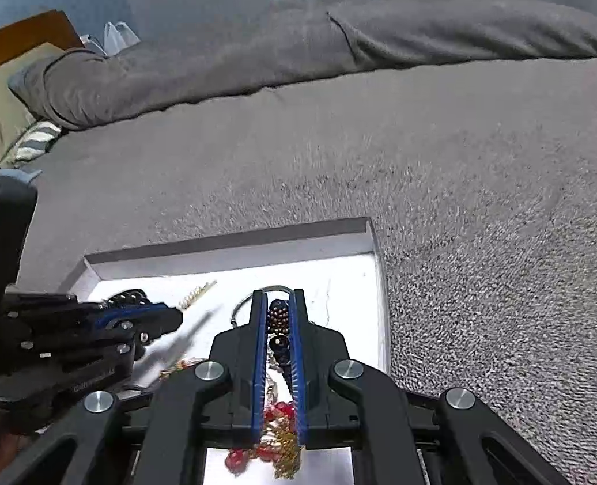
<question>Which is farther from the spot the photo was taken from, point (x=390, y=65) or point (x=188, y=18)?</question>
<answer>Point (x=188, y=18).</answer>
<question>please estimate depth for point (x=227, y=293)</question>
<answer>27.7 cm.</answer>
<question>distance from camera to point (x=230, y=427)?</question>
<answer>6.6 cm.</answer>
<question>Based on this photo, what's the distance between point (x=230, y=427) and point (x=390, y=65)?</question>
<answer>68.4 cm.</answer>
